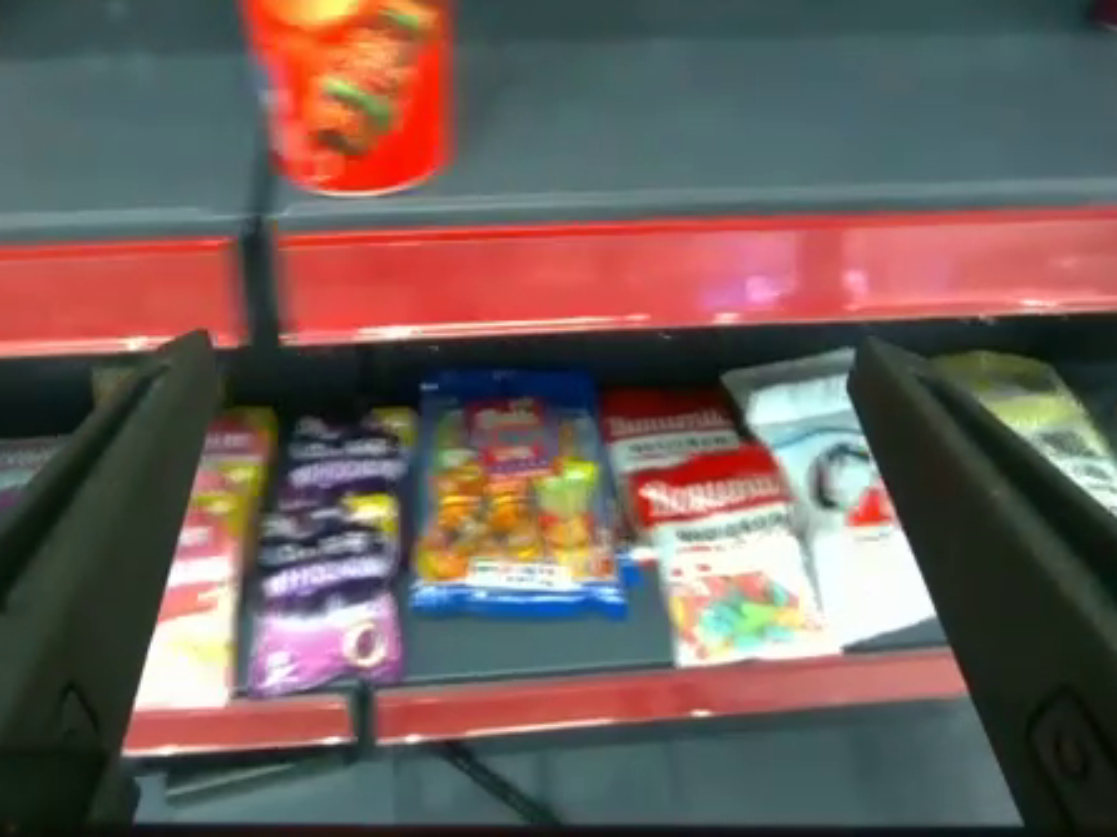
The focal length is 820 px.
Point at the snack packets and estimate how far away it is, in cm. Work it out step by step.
Position in the image: (507, 499)
Opposite edges: (418, 491), (613, 494)
Size in the image = sqrt((613 - 418)**2 + (494 - 491)**2) = 195 px
Physical size ~ 15.6 cm
Depth = focal length * physical size / size in the image = 820 * 15.6 / 195 = 65.6 cm
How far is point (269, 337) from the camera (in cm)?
29.5
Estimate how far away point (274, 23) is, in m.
0.253
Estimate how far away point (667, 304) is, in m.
0.294
